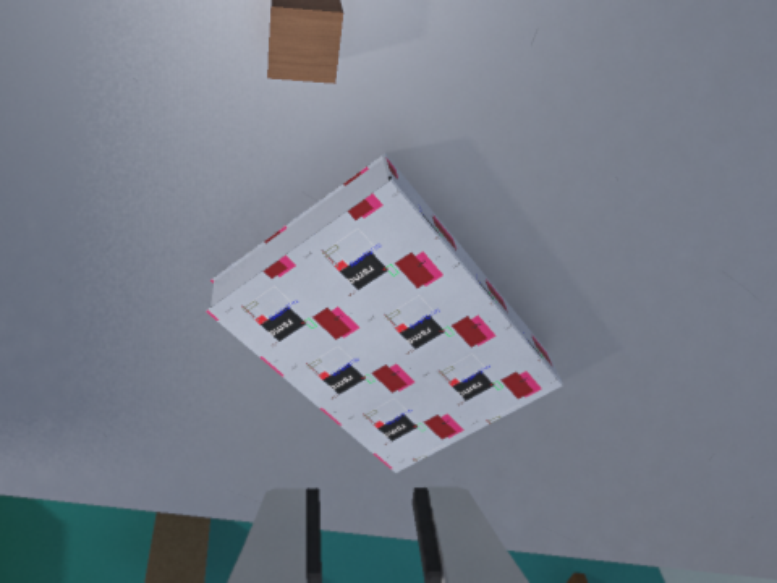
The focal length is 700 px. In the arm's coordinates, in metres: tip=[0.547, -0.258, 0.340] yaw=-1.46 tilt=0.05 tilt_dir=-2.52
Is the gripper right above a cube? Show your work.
Cube: pixel (305, 39)
Where the gripper would land: (312, 39)
Error right in the image: about -0.003 m
Error up in the image: about 0.000 m
Image right, in the arm's axes = (cos(yaw), sin(yaw)) = (cos(-1.46), sin(-1.46)) = (0.111, -0.994)
Image up, in the arm's axes = (-sin(yaw), cos(yaw)) = (0.994, 0.111)
Move = error right * image right + error up * image up = -0.003 * (0.111, -0.994) + 0.000 * (0.994, 0.111) = (0.000, 0.003) m
Goal = tip + move = (0.547, -0.258) + (0.000, 0.003) = (0.547, -0.255) m
Length of the move = sqrt(0.000^2 + 0.003^2) = 0.003 m
Lined up (within 0.02 m)? 0.003 < 0.02, so yes
